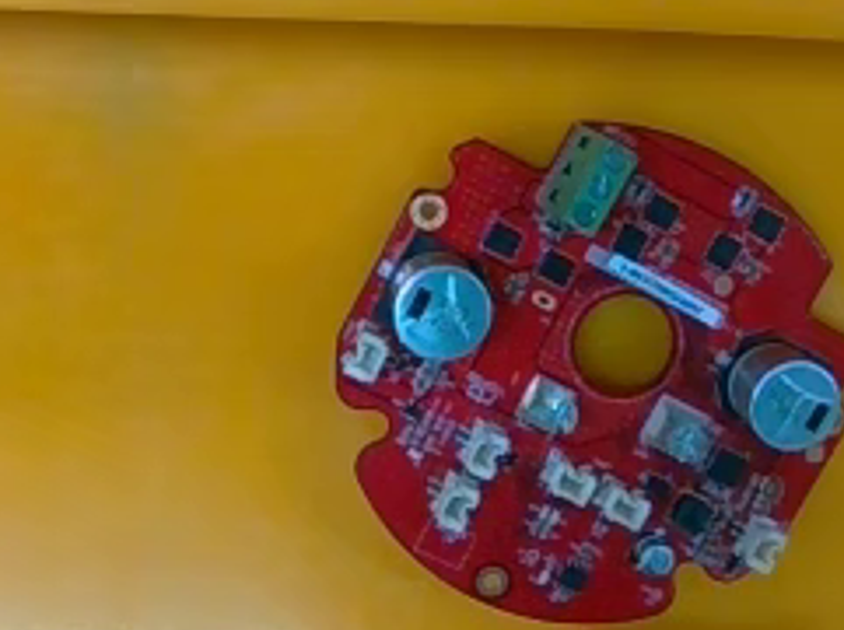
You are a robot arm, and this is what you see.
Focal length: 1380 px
(1) How far is the round red circuit board at (506, 463) from me, looking through this camera?
Solution: ~0.246 metres
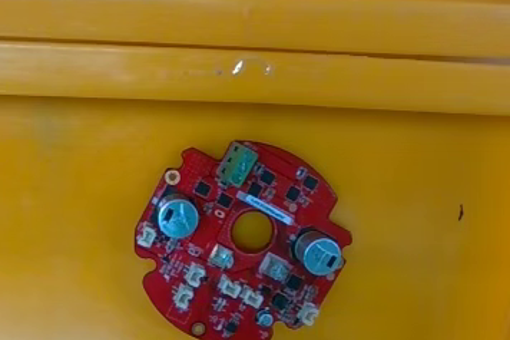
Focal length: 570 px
(2) How far is the round red circuit board at (198, 274) from me, looking through this camera?
Solution: ~0.245 metres
